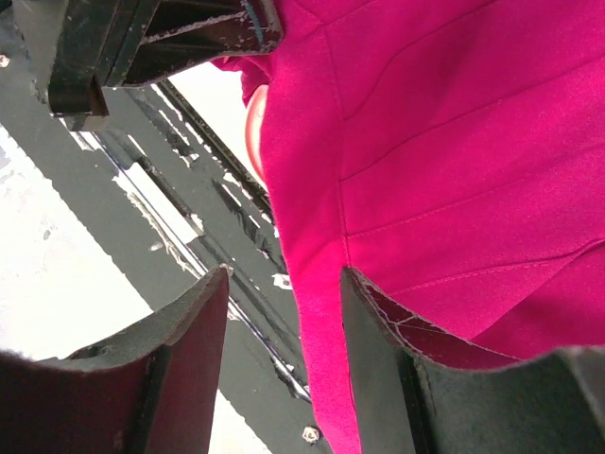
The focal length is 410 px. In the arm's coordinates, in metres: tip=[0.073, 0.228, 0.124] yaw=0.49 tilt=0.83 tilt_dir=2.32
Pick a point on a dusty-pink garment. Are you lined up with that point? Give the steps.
Dusty-pink garment: at (476, 136)
Spot straight below the gripper: (322, 245)
Gap right in the image ≈ 0.077 m
Gap up in the image ≈ 0.057 m
Image right, in the arm's axes = (cos(yaw), sin(yaw)) = (cos(0.49), sin(0.49)) = (0.882, 0.471)
Image up, in the arm's axes = (-sin(yaw), cos(yaw)) = (-0.471, 0.882)
Move = gap right × image right + gap up × image up = 0.077 × (0.882, 0.471) + 0.057 × (-0.471, 0.882) = (0.041, 0.087) m
Target = tip + move = (0.073, 0.228) + (0.041, 0.087) = (0.114, 0.315) m
Length of the move = √(0.041² + 0.087²) = 0.096 m
Lined up (within 0.02 m)? 0.096 ≥ 0.02, so no
